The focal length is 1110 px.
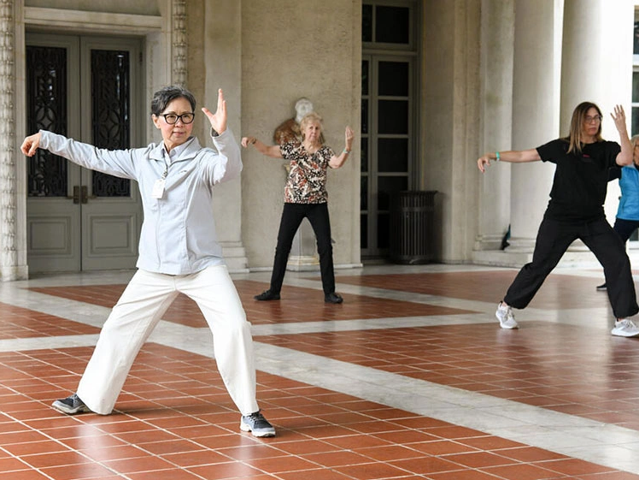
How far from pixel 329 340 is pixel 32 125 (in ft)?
23.7

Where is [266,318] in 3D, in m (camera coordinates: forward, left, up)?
(9.59, 0.45, -0.68)

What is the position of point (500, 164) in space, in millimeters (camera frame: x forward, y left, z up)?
(16706, -2717, 1130)

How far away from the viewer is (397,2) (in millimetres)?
16760

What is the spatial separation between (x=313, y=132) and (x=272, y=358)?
363 cm

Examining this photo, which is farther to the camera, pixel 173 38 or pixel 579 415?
pixel 173 38

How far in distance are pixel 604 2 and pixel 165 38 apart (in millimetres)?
6152

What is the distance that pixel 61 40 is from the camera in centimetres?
1409

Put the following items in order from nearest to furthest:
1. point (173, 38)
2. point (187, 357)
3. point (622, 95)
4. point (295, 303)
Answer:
1. point (187, 357)
2. point (295, 303)
3. point (173, 38)
4. point (622, 95)

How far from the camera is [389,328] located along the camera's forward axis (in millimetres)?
9029

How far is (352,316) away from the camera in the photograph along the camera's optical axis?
987cm

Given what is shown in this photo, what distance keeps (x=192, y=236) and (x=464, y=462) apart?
5.49 feet

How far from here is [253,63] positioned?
14.8 m

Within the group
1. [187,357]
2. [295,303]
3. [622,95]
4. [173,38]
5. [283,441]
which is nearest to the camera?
[283,441]

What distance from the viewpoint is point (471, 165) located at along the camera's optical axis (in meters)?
16.6

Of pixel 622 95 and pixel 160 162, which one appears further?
pixel 622 95

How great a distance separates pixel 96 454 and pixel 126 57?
10.5 m

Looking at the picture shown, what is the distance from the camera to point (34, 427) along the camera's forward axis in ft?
17.2

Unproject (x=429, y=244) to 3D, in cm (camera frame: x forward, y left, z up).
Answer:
(1670, -165, -6)

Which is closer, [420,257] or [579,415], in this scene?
[579,415]

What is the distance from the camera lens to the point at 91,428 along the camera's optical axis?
5.25 metres

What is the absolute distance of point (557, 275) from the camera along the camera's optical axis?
46.9 ft

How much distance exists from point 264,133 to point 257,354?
7.72 m
